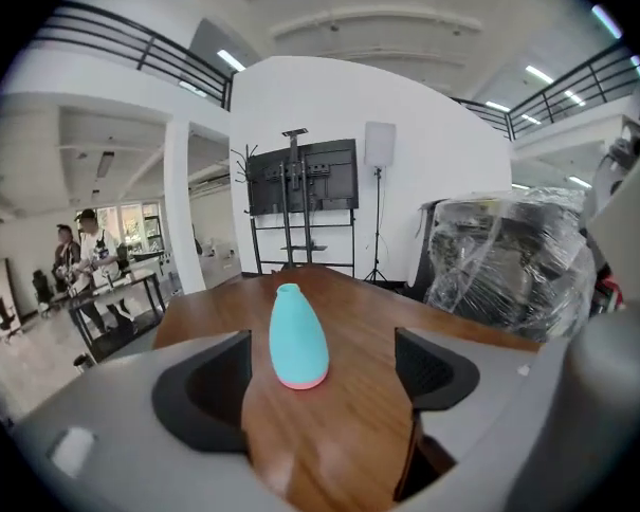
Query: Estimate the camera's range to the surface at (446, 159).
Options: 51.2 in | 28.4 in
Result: 51.2 in
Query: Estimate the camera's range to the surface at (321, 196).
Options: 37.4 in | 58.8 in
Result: 58.8 in
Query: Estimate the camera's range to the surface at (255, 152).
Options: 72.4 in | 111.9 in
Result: 72.4 in
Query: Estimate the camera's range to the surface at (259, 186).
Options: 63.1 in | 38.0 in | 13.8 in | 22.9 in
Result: 63.1 in
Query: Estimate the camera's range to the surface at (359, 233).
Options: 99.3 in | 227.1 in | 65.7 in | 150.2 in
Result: 65.7 in
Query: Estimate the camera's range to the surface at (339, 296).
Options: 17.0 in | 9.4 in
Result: 17.0 in
